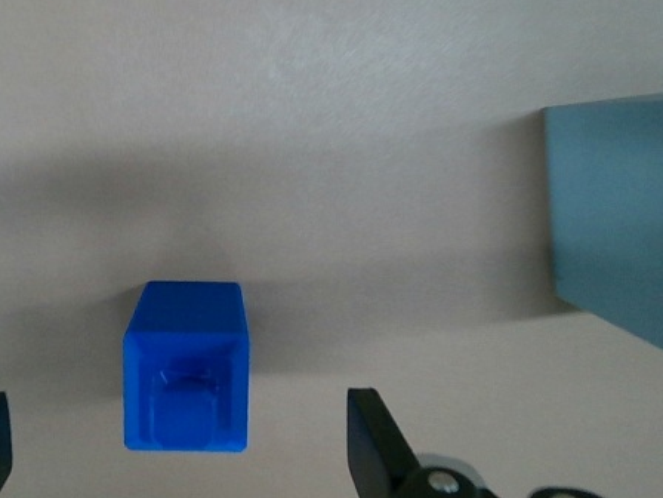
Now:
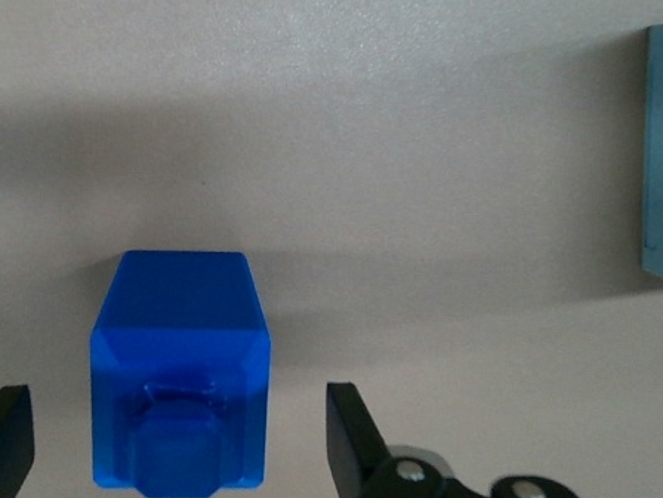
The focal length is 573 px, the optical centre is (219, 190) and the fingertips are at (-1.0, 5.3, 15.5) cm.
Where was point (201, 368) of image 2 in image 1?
[201, 360]
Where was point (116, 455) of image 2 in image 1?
[140, 423]
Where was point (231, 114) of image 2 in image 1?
[227, 177]
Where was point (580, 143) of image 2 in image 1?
[499, 196]
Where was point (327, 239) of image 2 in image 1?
[303, 272]
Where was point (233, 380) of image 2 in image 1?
[222, 368]
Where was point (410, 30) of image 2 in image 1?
[362, 112]
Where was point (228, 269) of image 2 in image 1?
[226, 294]
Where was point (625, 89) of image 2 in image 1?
[530, 156]
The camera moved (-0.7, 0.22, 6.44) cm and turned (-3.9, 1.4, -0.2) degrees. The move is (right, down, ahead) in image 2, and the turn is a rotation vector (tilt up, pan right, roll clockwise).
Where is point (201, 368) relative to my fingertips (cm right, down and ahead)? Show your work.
Match in image 1: (201, 360)
Lens distortion: small
Corrected for the turn = (201, 360) rotated by (3.9, -1.4, 0.2) degrees = (187, 318)
Disparity in y = 318 - 368 = -50 px
Pixels from centre = 318 - 190 = 128 px
Depth = (focal length * move down - pixels from centre * move ahead) / disparity = (573 * 0.22 - 128 * 6.44) / (-50) = (126.06 - 824.32) / (-50) = -698.26 / (-50) = 14.0 cm
Right of the camera = (x - centre x) * depth / focal length = (201 - 219) * 14.0 / 573 = -0.4 cm
Down from the camera = (y - centre y) * depth / focal length = (368 - 190) * 14.0 / 573 = 4.3 cm
From the fingertips = (right, down, depth) - fingertips = (-0.4, 4.3, 14.0) - (-1.0, 5.3, 15.5) = (0.6, -1.0, -1.5) cm
If I closed now, would that point be between the fingertips? maybe
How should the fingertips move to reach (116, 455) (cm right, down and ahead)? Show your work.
Match in image 1: (140, 423)
Lens distortion: small
Corrected for the turn = (140, 423) rotated by (3.9, -1.4, 0.2) degrees = (127, 379)
Disparity in y = 379 - 455 = -76 px
Pixels from centre = 379 - 190 = 189 px
Depth = (focal length * move down - pixels from centre * move ahead) / disparity = (573 * 0.22 - 189 * 6.44) / (-76) = (126.06 - 1217.16) / (-76) = -1091.1 / (-76) = 14.4 cm
Right of the camera = (x - centre x) * depth / focal length = (116 - 219) * 14.4 / 573 = -2.6 cm
Down from the camera = (y - centre y) * depth / focal length = (455 - 190) * 14.4 / 573 = 6.7 cm
From the fingertips = (right, down, depth) - fingertips = (-2.6, 6.7, 14.4) - (-1.0, 5.3, 15.5) = (-1.6, 1.4, -1.1) cm
If I closed now, would that point be between the fingertips? maybe
